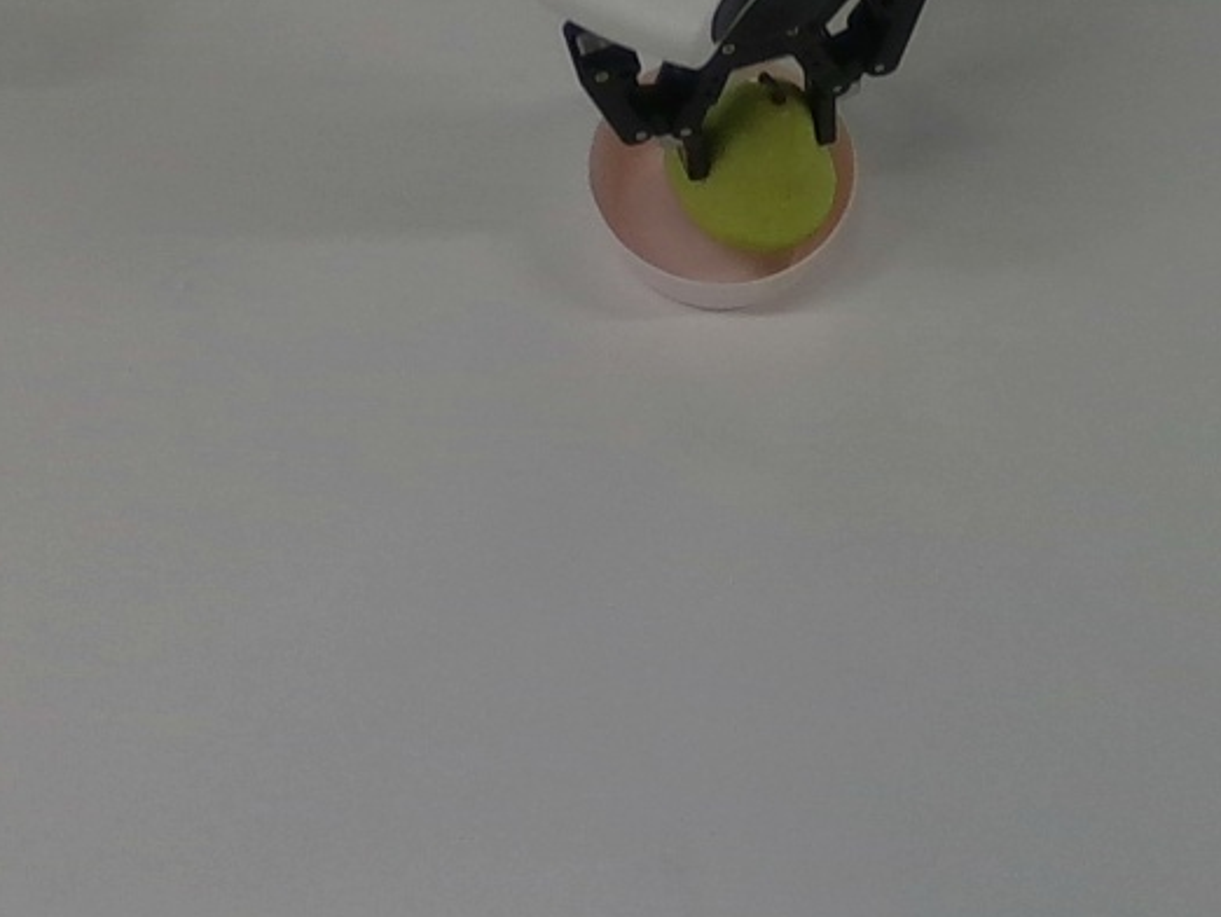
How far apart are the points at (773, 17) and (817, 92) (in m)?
0.113
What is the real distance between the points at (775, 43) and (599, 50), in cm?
6.9
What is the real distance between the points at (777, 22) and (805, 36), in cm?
4.6
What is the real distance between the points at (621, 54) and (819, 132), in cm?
11.5
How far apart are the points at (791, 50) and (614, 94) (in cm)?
7.0
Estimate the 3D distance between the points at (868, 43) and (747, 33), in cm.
9.5
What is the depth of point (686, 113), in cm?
82.1
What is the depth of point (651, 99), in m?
0.827
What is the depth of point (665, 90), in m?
0.832
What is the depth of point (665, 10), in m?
0.660
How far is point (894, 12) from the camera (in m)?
0.804
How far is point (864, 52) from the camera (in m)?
0.833
